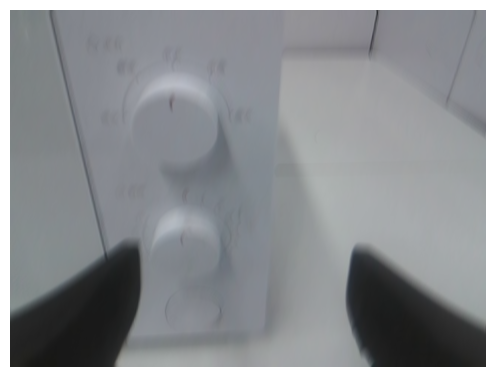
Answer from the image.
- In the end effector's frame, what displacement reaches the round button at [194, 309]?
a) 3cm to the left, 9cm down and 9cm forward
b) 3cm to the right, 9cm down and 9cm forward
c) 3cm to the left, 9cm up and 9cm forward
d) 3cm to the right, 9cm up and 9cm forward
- a
